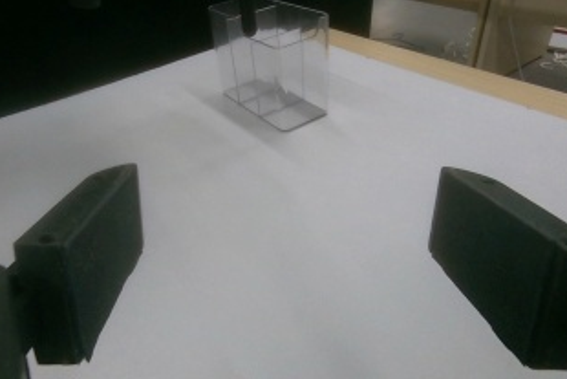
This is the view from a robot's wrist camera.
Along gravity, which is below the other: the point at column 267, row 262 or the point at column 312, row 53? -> The point at column 267, row 262.
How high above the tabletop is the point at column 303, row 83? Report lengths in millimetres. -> 44 millimeters.
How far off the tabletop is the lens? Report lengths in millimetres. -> 208 millimeters.
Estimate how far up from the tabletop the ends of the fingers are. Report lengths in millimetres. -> 137 millimeters.
